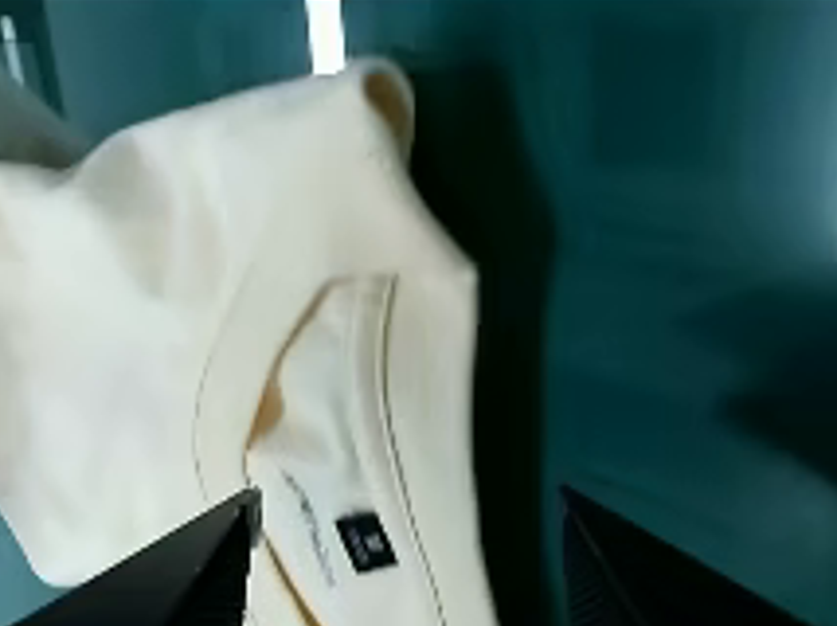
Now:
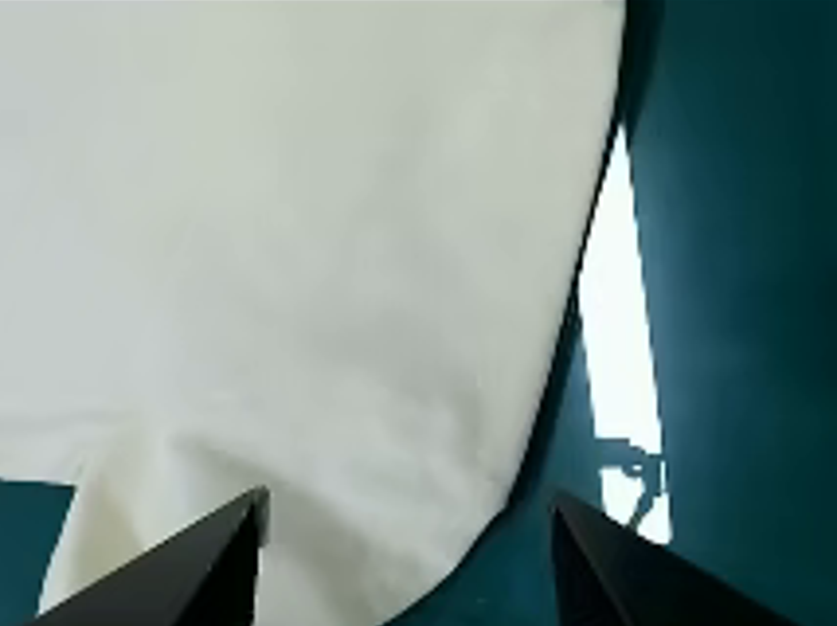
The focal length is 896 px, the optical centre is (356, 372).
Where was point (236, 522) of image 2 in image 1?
on the gripper
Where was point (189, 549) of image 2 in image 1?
on the gripper
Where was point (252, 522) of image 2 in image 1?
on the gripper
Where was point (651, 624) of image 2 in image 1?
on the gripper
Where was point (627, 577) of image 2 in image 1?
on the gripper
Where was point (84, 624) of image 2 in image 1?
on the gripper
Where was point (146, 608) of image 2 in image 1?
on the gripper
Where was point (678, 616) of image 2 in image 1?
on the gripper
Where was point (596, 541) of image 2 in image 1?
on the gripper
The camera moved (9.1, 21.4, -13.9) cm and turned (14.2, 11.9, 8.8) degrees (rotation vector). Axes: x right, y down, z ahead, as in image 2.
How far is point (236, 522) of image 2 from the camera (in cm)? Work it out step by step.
In image 1: it moves with the camera, so can't triangulate
Depth ≈ 14.4 cm
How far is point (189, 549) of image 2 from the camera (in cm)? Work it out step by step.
In image 1: it moves with the camera, so can't triangulate
Depth ≈ 13.1 cm
